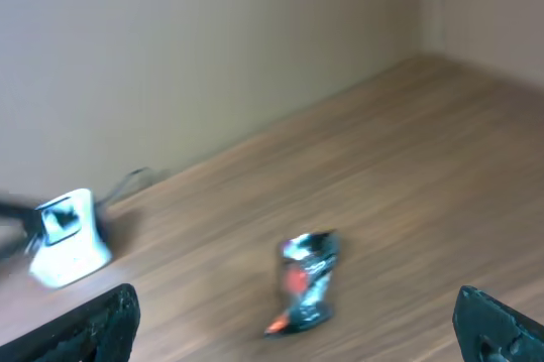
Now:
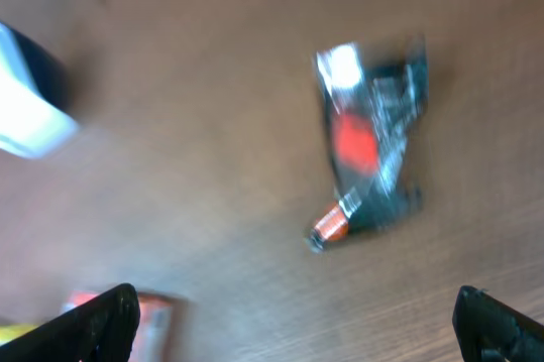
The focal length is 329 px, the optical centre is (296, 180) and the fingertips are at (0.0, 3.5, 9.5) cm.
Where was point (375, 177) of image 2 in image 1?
[305, 296]
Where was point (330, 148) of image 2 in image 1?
[279, 284]
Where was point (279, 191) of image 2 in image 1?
[242, 311]
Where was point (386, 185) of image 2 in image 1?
[311, 300]
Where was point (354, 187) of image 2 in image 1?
[293, 304]
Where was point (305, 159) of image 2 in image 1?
[261, 293]
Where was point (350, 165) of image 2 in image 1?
[290, 291]
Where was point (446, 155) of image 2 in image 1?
[348, 285]
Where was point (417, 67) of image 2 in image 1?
[334, 240]
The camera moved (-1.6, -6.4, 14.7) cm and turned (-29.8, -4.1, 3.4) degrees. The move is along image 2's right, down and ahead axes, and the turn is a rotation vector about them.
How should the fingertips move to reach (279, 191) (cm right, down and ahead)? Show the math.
In image 1: (242, 311)
Lens distortion: small
Without the rotation = (242, 311) rotated by (29.8, 4.1, -3.4) degrees = (271, 135)
Disparity in y = 135 - 191 = -56 px
Pixels from centre = 135 - 180 = -45 px
Depth = (focal length × move down - pixels from centre × move ahead) / disparity = (329 × (-6.4) - (-45) × 14.7) / (-56) = (-2105.6 - (-661.5)) / (-56) = -1444.1 / (-56) = 25.8 cm
Right of the camera = (x - centre x) × depth / focal length = (279 - 296) × 25.8 / 329 = -1.3 cm
Down from the camera = (y - centre y) × depth / focal length = (191 - 180) × 25.8 / 329 = 0.9 cm
Offset = (right, down, depth) - fingertips = (-1.3, 0.9, 25.8) - (0.0, 3.5, 9.5) = (-1.3, -2.6, 16.3) cm
Would closing now pinch that exact spot? no
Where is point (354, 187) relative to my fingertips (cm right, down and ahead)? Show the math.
In image 1: (293, 304)
Lens distortion: small
Without the rotation = (293, 304) rotated by (29.8, 4.1, -3.4) degrees = (319, 126)
Disparity in y = 126 - 187 = -61 px
Pixels from centre = 126 - 180 = -54 px
Depth = (focal length × move down - pixels from centre × move ahead) / disparity = (329 × (-6.4) - (-54) × 14.7) / (-61) = (-2105.6 - (-793.8)) / (-61) = -1311.8 / (-61) = 21.5 cm
Right of the camera = (x - centre x) × depth / focal length = (354 - 296) × 21.5 / 329 = 3.8 cm
Down from the camera = (y - centre y) × depth / focal length = (187 - 180) × 21.5 / 329 = 0.5 cm
Offset = (right, down, depth) - fingertips = (3.8, 0.5, 21.5) - (0.0, 3.5, 9.5) = (3.8, -3.0, 12.0) cm
Would closing now pinch that exact spot? no
